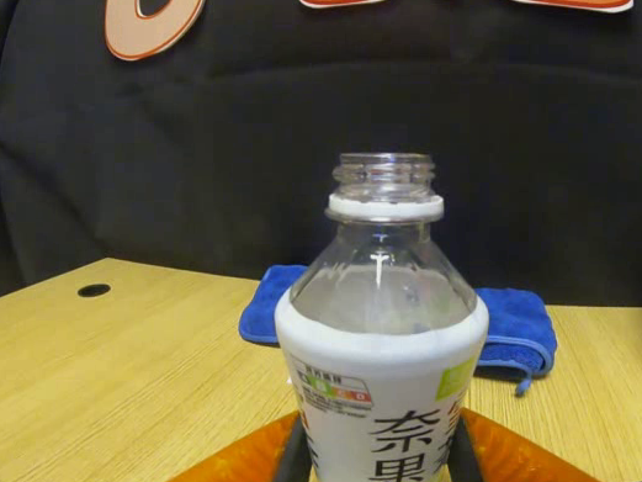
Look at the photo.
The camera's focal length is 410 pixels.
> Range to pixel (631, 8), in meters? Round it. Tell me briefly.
Pixel (631, 8) lies at roughly 0.22 meters from the camera.
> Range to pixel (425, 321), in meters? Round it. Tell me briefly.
The estimated depth of pixel (425, 321) from the camera is 0.08 meters.
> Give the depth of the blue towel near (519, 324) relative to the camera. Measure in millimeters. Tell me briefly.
The camera sees the blue towel near (519, 324) at a depth of 323 millimeters.
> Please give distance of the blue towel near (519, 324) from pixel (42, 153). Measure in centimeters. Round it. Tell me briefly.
The distance from the blue towel near (519, 324) to pixel (42, 153) is 76 centimeters.
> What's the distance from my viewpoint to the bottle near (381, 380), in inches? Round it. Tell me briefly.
The bottle near (381, 380) has a depth from the camera of 3 inches.
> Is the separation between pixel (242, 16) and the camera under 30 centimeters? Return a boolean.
False
